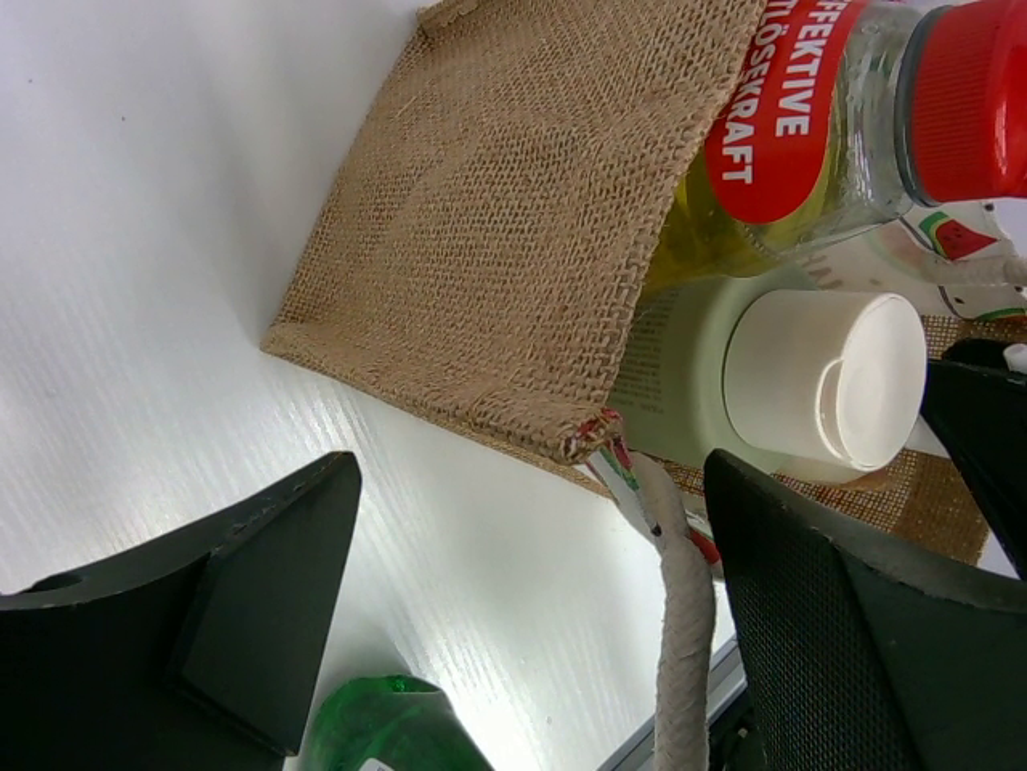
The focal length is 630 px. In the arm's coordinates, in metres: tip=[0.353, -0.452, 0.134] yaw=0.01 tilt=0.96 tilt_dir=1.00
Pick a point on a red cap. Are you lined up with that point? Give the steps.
Red cap: pixel (971, 76)
Where the gripper would land if lowered straight down: (525, 467)
Offset right in the image ≈ 0.026 m
Offset up in the image ≈ 0.072 m
Image right, in the arm's axes = (cos(yaw), sin(yaw)) = (cos(0.01), sin(0.01)) = (1.000, 0.010)
Image up, in the arm's axes = (-sin(yaw), cos(yaw)) = (-0.010, 1.000)
Move = offset right × image right + offset up × image up = 0.026 × (1.000, 0.010) + 0.072 × (-0.010, 1.000) = (0.025, 0.072) m
Goal = tip + move = (0.353, -0.452) + (0.025, 0.072) = (0.378, -0.380) m
Length of the move = √(0.025² + 0.072²) = 0.076 m
Lined up (within 0.02 m)? 0.076 ≥ 0.02, so no
